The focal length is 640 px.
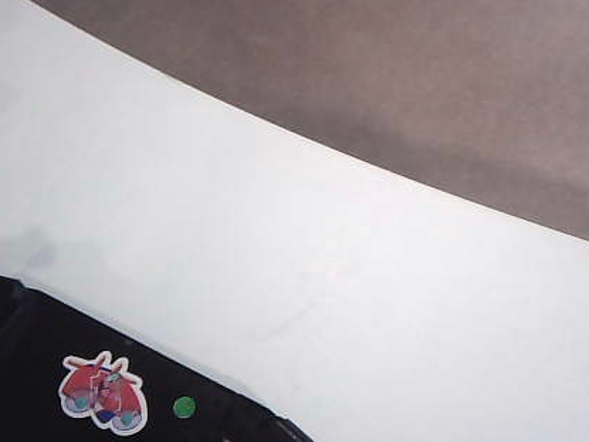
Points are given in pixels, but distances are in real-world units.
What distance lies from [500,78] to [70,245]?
1.30 meters

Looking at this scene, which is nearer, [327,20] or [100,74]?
[100,74]

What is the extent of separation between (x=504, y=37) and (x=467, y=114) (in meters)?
0.27

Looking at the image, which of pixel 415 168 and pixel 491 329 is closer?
pixel 491 329

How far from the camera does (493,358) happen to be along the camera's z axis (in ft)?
1.14

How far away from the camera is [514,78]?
1482mm

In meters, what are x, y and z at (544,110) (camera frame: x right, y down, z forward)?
(0.542, -0.241, 1.432)

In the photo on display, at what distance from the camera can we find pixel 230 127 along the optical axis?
42.3 centimetres

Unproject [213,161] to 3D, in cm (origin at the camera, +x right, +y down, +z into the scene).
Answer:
(-5.2, -3.8, 40.9)

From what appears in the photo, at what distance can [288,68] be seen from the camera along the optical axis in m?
1.49

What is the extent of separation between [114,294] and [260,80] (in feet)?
3.85

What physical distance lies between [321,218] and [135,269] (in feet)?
0.37

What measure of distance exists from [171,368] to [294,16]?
1407 millimetres

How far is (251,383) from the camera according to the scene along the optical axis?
335 mm

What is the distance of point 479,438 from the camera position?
0.33 meters

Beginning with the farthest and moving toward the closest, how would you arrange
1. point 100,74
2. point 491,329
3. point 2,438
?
point 100,74, point 491,329, point 2,438

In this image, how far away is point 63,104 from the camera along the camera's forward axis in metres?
0.43

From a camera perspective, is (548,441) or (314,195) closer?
(548,441)

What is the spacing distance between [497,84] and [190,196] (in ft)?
4.04

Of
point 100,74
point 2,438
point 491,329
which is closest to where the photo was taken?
point 2,438

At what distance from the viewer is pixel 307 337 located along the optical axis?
0.35 metres

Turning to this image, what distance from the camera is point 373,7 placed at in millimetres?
1612

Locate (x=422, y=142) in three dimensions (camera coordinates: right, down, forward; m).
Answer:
(0.270, -0.166, 1.379)
